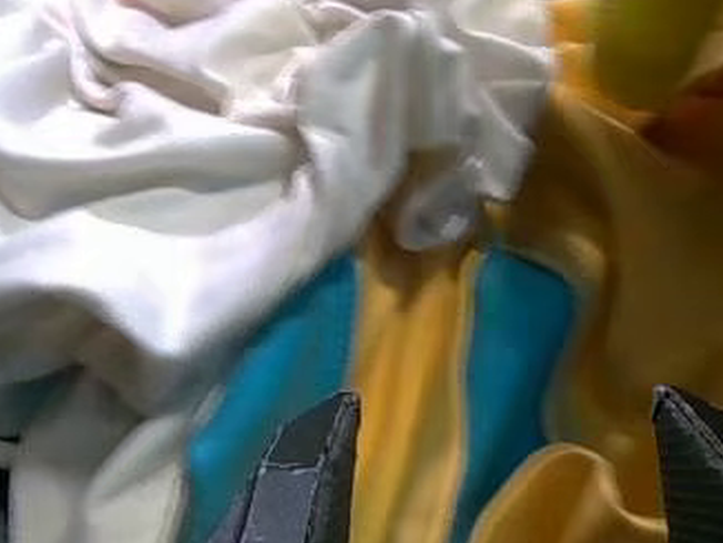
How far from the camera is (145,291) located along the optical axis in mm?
141

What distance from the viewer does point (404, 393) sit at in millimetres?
161

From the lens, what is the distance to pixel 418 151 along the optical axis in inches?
6.28

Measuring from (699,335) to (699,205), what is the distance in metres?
0.026

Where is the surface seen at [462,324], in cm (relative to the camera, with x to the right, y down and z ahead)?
(1.9, 1.0, 16.7)

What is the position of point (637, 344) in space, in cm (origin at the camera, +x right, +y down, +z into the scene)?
(5.2, 1.4, 16.7)

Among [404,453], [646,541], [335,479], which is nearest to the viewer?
[335,479]

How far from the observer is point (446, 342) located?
0.165 meters

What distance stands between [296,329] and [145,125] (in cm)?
4.5

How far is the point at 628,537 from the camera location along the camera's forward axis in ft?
0.425

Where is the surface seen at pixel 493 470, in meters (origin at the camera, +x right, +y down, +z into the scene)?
(0.023, 0.034, 0.154)

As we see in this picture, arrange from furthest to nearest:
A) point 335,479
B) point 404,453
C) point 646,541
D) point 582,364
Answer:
point 582,364
point 404,453
point 646,541
point 335,479

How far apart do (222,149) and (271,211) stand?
0.043 ft

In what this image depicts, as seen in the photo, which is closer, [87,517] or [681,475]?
[681,475]

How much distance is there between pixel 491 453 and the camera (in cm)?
15.5

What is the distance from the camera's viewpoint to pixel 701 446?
90 mm

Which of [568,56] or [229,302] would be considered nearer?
[229,302]

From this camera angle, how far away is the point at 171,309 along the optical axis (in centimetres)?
14.0

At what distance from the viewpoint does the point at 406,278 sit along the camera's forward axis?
0.570 ft

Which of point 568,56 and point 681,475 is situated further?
point 568,56

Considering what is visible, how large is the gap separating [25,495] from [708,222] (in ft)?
0.457

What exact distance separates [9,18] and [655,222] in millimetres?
155
